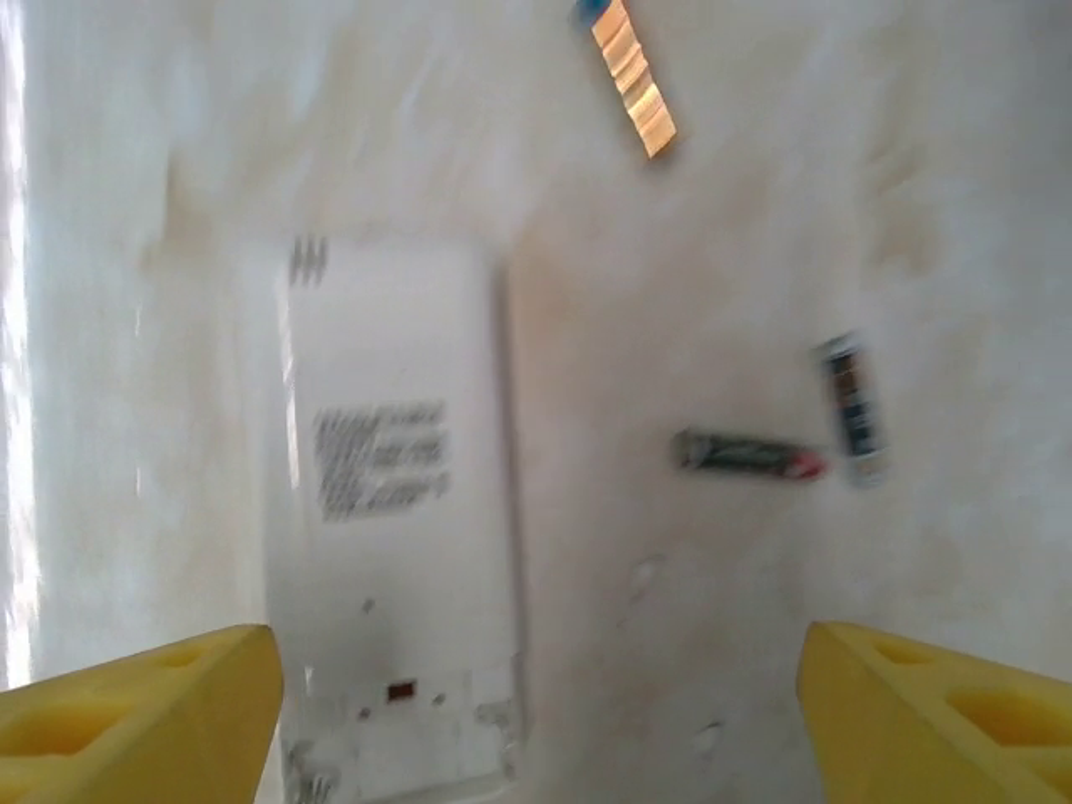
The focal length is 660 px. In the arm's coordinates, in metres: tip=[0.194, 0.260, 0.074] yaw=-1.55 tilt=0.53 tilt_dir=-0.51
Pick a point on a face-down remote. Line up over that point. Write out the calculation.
Face-down remote: at (394, 503)
Where the gripper would land: (467, 569)
Gap right in the image ≈ -0.017 m
Gap up in the image ≈ 0.016 m
Image right, in the arm's axes = (cos(yaw), sin(yaw)) = (cos(-1.55), sin(-1.55)) = (0.021, -1.000)
Image up, in the arm's axes = (-sin(yaw), cos(yaw)) = (1.000, 0.021)
Move = gap right × image right + gap up × image up = -0.017 × (0.021, -1.000) + 0.016 × (1.000, 0.021) = (0.016, 0.017) m
Goal = tip + move = (0.194, 0.260) + (0.016, 0.017) = (0.210, 0.277) m
Distance to move = √(0.016² + 0.017²) = 0.023 m
Lined up to begin with (within 0.02 m)? 0.023 ≥ 0.02, so no
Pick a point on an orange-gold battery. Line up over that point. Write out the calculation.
Orange-gold battery: at (633, 76)
Where the gripper would land: (467, 569)
Gap right in the image ≈ 0.042 m
Gap up in the image ≈ 0.119 m
Image right, in the arm's axes = (cos(yaw), sin(yaw)) = (cos(-1.55), sin(-1.55)) = (0.021, -1.000)
Image up, in the arm's axes = (-sin(yaw), cos(yaw)) = (1.000, 0.021)
Move = gap right × image right + gap up × image up = 0.042 × (0.021, -1.000) + 0.119 × (1.000, 0.021) = (0.120, -0.040) m
Goal = tip + move = (0.194, 0.260) + (0.120, -0.040) = (0.314, 0.220) m
Distance to move = √(0.120² + (-0.040)²) = 0.126 m
Lined up to begin with (within 0.02 m)? 0.126 ≥ 0.02, so no
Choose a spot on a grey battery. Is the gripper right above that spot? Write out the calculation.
Grey battery: at (851, 407)
Where the gripper would land: (467, 569)
Gap right in the image ≈ 0.113 m
Gap up in the image ≈ 0.037 m
Image right, in the arm's axes = (cos(yaw), sin(yaw)) = (cos(-1.55), sin(-1.55)) = (0.021, -1.000)
Image up, in the arm's axes = (-sin(yaw), cos(yaw)) = (1.000, 0.021)
Move = gap right × image right + gap up × image up = 0.113 × (0.021, -1.000) + 0.037 × (1.000, 0.021) = (0.039, -0.112) m
Goal = tip + move = (0.194, 0.260) + (0.039, -0.112) = (0.233, 0.148) m
Distance to move = √(0.039² + (-0.112)²) = 0.119 m
Lined up (within 0.02 m)? 0.119 ≥ 0.02, so no
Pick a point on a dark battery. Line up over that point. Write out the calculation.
Dark battery: at (749, 454)
Where the gripper would land: (467, 569)
Gap right in the image ≈ 0.079 m
Gap up in the image ≈ 0.023 m
Image right, in the arm's axes = (cos(yaw), sin(yaw)) = (cos(-1.55), sin(-1.55)) = (0.021, -1.000)
Image up, in the arm's axes = (-sin(yaw), cos(yaw)) = (1.000, 0.021)
Move = gap right × image right + gap up × image up = 0.079 × (0.021, -1.000) + 0.023 × (1.000, 0.021) = (0.025, -0.079) m
Goal = tip + move = (0.194, 0.260) + (0.025, -0.079) = (0.219, 0.181) m
Distance to move = √(0.025² + (-0.079)²) = 0.083 m
Lined up to begin with (within 0.02 m)? 0.083 ≥ 0.02, so no
